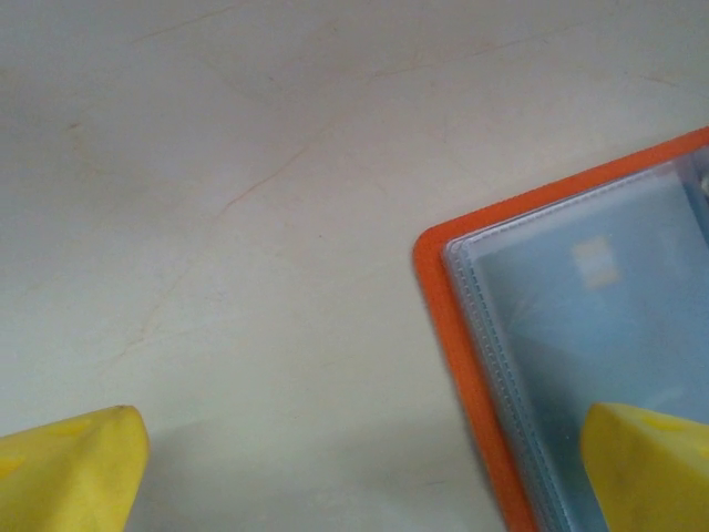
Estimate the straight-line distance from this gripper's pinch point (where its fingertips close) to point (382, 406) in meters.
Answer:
0.018

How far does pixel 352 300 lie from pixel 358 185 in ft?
0.096

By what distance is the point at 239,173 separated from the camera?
11.1 centimetres

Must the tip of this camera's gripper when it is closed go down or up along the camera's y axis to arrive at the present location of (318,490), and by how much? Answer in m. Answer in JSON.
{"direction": "down", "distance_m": 0.023}

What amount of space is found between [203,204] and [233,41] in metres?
0.042

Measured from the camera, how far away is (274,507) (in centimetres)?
11.2

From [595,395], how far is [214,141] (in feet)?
0.375

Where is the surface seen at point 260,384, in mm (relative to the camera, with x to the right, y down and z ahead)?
(-24, 30, 111)

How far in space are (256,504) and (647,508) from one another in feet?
0.285

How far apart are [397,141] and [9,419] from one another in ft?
0.404

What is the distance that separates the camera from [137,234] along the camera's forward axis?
0.111 m

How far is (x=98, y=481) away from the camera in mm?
79

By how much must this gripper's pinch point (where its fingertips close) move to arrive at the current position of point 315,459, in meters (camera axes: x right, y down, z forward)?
(-0.012, 0.015, 0.018)

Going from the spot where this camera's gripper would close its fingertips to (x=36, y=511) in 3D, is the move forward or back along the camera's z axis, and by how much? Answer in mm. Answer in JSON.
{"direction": "back", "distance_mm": 28}

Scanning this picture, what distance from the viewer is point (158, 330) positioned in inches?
4.39

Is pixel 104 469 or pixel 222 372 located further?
pixel 222 372

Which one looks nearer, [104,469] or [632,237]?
[104,469]

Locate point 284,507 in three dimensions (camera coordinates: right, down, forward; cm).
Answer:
(-1.8, 6.2, 11.2)

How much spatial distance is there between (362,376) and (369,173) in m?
0.052

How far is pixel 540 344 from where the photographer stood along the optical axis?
4.17 inches

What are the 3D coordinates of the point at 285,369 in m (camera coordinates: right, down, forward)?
(-0.018, 0.027, 0.111)

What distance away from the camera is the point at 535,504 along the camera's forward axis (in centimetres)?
10.9

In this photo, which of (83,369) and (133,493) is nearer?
(133,493)

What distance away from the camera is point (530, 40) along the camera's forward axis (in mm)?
110

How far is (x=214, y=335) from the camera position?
0.111m
